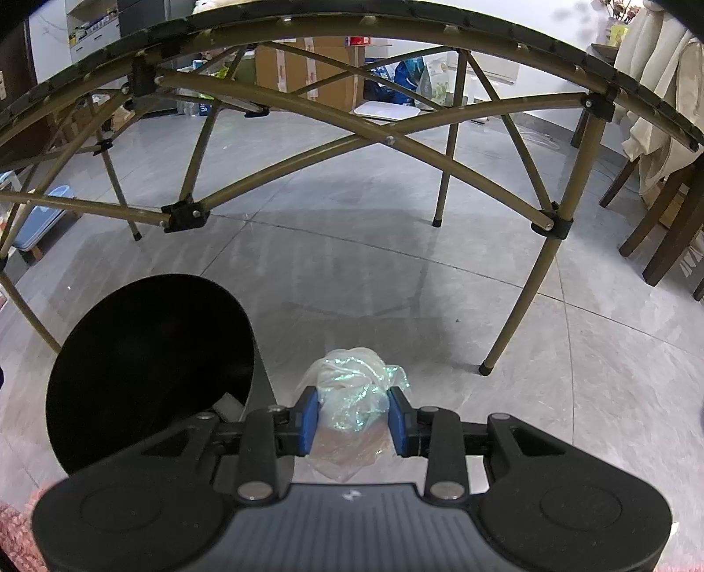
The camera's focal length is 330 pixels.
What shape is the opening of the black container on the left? The opening is round.
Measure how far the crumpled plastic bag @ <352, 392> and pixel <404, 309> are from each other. Looks like 49.7 centimeters.
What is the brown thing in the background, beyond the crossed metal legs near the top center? It is a cardboard box.
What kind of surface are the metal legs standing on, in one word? Tile
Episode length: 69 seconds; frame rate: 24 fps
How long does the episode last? The episode lasts 69 seconds.
